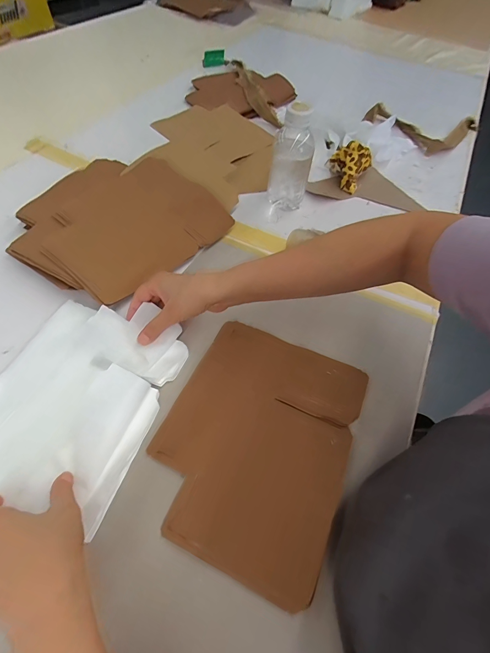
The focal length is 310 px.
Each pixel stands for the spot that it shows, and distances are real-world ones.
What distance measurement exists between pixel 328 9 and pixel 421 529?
2.002 m

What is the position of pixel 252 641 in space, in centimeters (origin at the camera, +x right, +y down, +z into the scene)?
(0.7, 27.2, 27.0)

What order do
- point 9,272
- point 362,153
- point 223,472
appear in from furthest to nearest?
point 362,153 → point 9,272 → point 223,472

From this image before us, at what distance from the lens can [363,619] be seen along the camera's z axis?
0.219 metres

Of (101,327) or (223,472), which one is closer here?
(223,472)

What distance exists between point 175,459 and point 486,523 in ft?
0.862

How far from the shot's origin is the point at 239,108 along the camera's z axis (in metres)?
0.799

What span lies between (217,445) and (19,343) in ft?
0.927

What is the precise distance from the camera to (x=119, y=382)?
33.9cm

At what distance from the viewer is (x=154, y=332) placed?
0.374m

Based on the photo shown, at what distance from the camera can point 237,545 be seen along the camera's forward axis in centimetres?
29.1

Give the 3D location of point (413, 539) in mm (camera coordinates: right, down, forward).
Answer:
(117, 148, 217)

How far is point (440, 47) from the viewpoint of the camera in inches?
46.63

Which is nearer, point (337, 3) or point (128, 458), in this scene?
point (128, 458)

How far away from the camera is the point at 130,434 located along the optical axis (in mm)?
338

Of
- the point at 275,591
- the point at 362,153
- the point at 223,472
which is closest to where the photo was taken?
the point at 275,591

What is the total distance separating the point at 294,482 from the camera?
0.327 metres

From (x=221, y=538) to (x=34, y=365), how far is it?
0.286 m

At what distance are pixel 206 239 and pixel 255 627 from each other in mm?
473

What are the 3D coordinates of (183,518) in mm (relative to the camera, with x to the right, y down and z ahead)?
(-59, 184, 299)

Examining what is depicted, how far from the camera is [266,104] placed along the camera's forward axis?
0.764 metres

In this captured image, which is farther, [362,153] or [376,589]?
[362,153]

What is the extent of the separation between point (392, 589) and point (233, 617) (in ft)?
0.494
